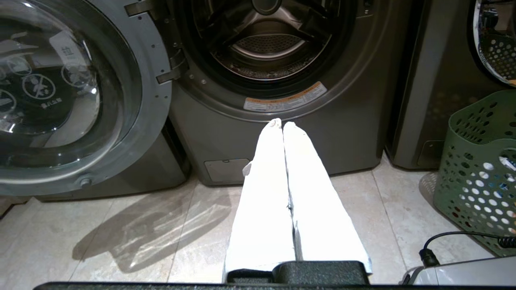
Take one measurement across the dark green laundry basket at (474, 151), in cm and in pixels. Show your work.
True span ≈ 33.3 cm
Edge pixels: (474, 103), (474, 230)
Apparent span = 230 - 103 = 127 px
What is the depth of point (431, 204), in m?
0.807
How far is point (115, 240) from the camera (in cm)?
90.8
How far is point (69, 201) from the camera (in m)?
1.102
